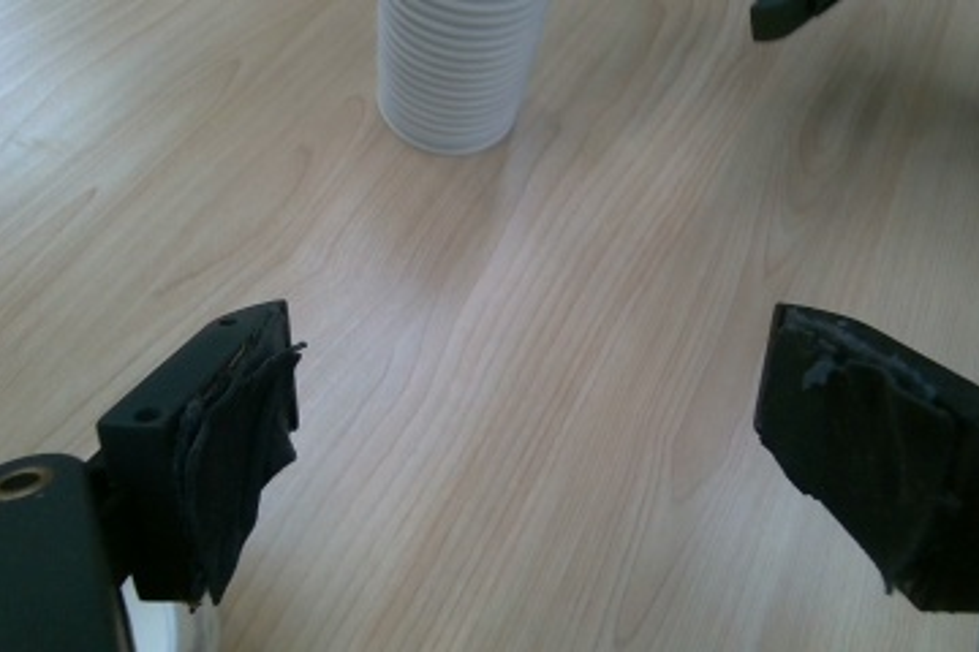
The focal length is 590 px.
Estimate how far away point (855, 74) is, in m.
0.36
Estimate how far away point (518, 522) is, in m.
0.23
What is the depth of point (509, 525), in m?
0.22
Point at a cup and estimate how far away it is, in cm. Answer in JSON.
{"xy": [458, 44], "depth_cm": 23.8}
